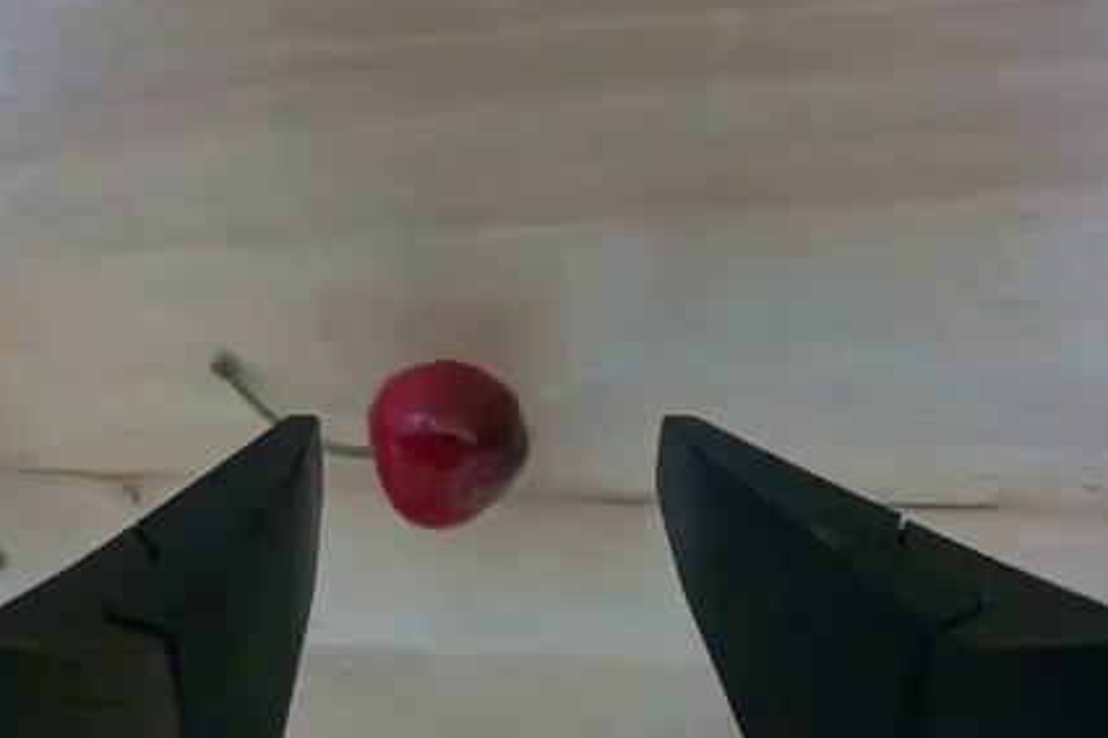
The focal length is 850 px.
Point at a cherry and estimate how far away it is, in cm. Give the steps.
Pixel: (447, 447)
Opposite edges: (387, 495), (501, 380)
Apparent size = √((501 - 387)² + (495 - 380)²) = 162 px
True size ≈ 2.3 cm
Depth = focal length · true size / apparent size = 850 · 2.3 / 162 = 12.1 cm
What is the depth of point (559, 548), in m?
0.146
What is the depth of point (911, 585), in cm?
6.4
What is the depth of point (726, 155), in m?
0.106
